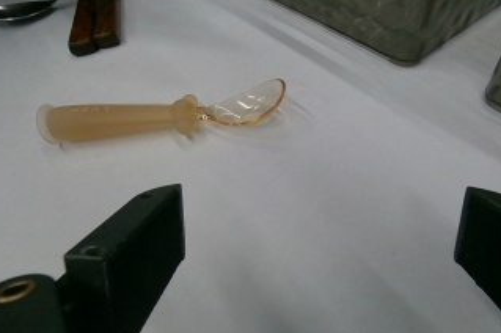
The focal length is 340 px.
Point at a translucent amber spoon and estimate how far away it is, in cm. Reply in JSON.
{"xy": [69, 123], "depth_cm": 17.6}
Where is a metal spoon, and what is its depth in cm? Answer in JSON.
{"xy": [16, 11], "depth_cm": 27.3}
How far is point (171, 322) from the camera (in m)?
0.125
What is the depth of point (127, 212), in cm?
7.4
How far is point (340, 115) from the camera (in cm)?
18.1
